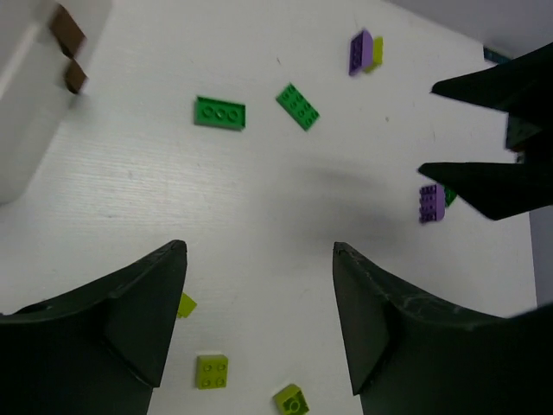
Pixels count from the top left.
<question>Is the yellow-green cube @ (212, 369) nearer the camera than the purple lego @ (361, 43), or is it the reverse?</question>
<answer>The yellow-green cube sits closer.</answer>
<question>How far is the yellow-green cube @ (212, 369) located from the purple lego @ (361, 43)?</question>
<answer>Roughly 50.0 centimeters.</answer>
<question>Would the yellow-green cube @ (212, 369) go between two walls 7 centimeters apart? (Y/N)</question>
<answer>Y.</answer>
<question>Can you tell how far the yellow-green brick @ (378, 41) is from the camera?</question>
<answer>The depth is 52.5 centimeters.</answer>
